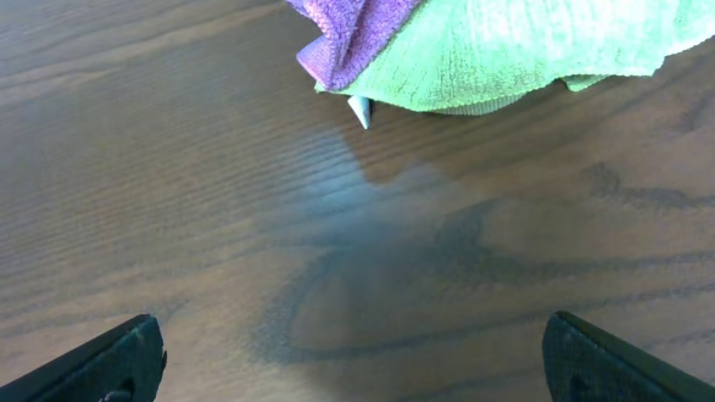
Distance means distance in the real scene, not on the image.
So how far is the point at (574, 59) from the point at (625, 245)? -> 8.4 cm
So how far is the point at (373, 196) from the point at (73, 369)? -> 15.1 cm
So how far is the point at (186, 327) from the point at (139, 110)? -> 14.9 cm
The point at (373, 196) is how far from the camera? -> 20.3 cm
